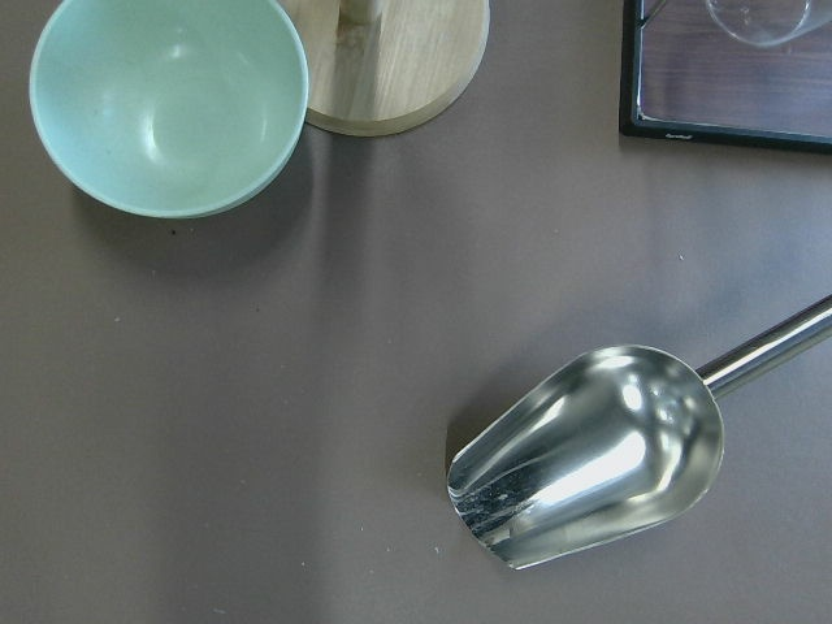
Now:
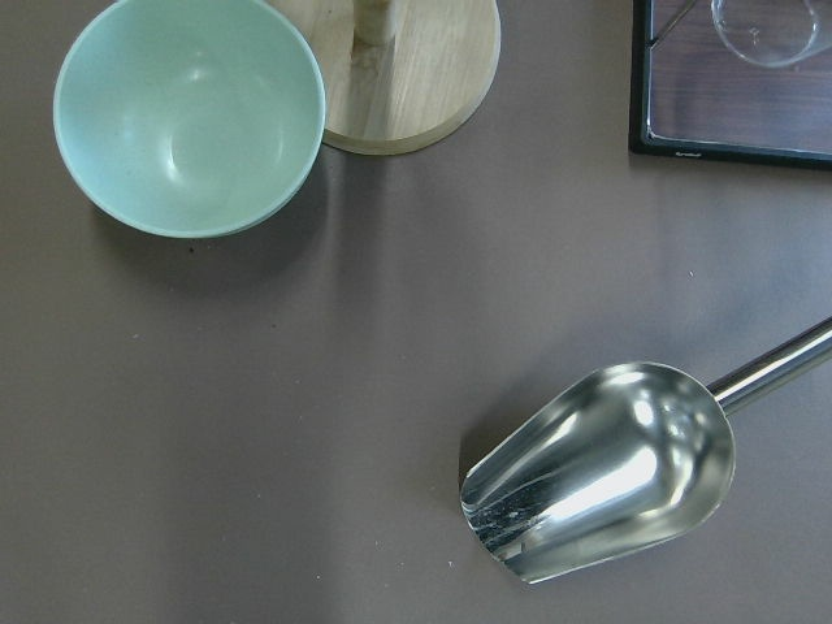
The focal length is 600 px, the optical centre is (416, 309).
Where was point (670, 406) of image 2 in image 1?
[659, 390]
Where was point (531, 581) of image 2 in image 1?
[518, 567]
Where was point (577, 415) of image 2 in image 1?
[565, 399]
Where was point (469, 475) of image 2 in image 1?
[456, 460]
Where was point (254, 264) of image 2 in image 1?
[237, 246]
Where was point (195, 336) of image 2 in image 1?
[177, 319]
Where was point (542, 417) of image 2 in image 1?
[529, 402]
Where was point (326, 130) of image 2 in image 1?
[311, 109]
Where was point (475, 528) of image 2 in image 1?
[461, 513]
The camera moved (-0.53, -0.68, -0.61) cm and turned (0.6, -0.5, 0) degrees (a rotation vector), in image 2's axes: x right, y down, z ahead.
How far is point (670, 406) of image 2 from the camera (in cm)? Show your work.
In image 1: (659, 390)
Lens distortion: small
With the camera's turn undone = (659, 390) rotated by (-0.6, 0.5, 0) degrees = (665, 397)
Shift in y = 397 - 406 = -9 px, too small to triangulate
Depth by eye: about 35.2 cm
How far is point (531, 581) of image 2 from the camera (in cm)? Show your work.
In image 1: (518, 567)
Lens distortion: small
With the camera's turn undone = (518, 567) rotated by (-0.6, 0.5, 0) degrees = (524, 575)
Shift in x = 524 - 531 = -7 px, too small to triangulate
Depth by eye: about 36.3 cm
